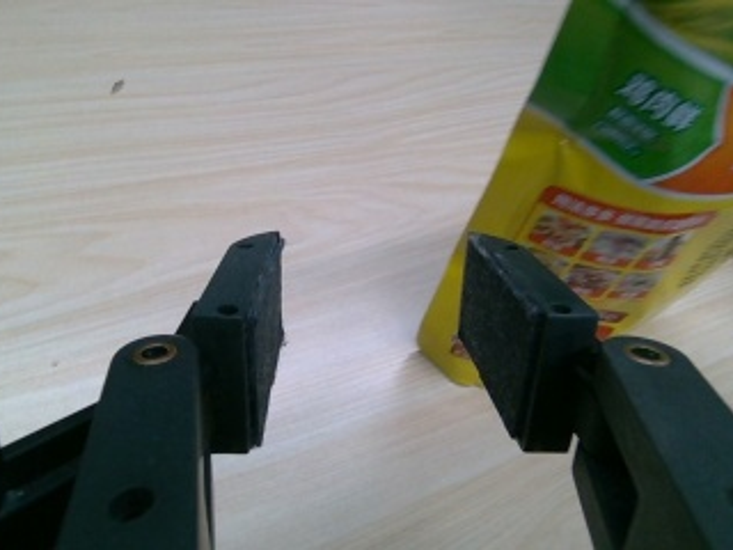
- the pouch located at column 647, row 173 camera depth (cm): 12.5
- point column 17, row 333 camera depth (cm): 17.9
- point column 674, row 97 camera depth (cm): 11.1
